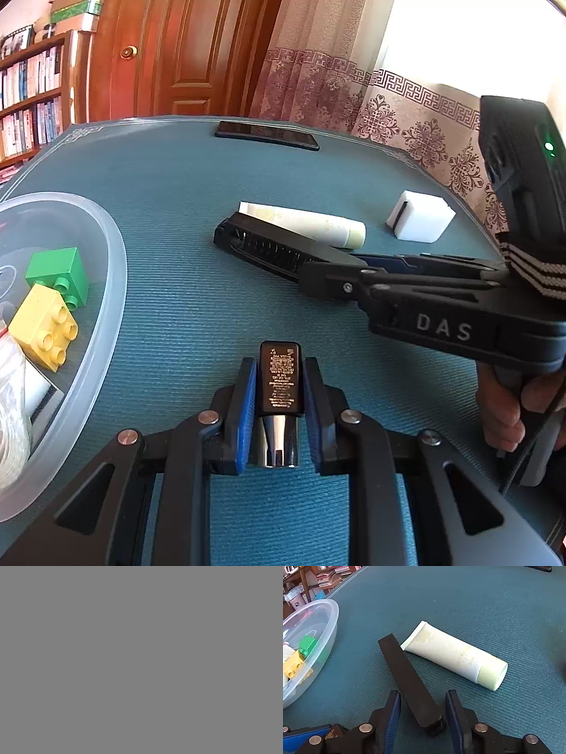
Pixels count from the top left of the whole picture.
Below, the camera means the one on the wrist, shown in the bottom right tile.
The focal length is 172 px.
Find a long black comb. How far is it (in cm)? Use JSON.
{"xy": [409, 682], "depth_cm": 11.7}
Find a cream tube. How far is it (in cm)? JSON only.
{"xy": [455, 655], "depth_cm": 13.1}
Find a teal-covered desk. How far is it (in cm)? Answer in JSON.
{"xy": [522, 610], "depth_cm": 16.9}
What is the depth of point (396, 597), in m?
0.255
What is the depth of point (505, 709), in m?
0.110
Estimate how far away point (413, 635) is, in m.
0.169
